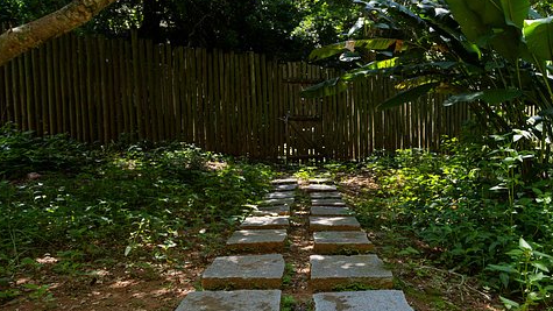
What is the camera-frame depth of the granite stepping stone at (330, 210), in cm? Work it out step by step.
Opposite edges: (310, 211), (351, 211)
Real span across the line of sight ≈ 39.4 cm
Span in pixels = 351 - 310 = 41 px
Focal length ≈ 440 px
Distance = focal length · real span / span in pixels = 440 · 39.4 / 41 = 422.8 cm
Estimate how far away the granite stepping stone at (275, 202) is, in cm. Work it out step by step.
Opposite edges: (261, 203), (294, 201)
Real span across the line of sight ≈ 34.9 cm
Span in pixels = √((294 - 261)² + (203 - 201)²) = 33 px
Distance = focal length · real span / span in pixels = 440 · 34.9 / 33 = 465.3 cm
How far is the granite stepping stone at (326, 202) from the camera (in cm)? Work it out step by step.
Opposite edges: (311, 202), (346, 203)
Real span across the line of sight ≈ 36.8 cm
Span in pixels = √((346 - 311)² + (203 - 202)²) = 35 px
Distance = focal length · real span / span in pixels = 440 · 36.8 / 35 = 462.6 cm
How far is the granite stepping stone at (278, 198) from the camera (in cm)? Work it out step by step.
Opposite edges: (264, 197), (295, 197)
Real span across the line of sight ≈ 34.9 cm
Span in pixels = 295 - 264 = 31 px
Distance = focal length · real span / span in pixels = 440 · 34.9 / 31 = 495.4 cm
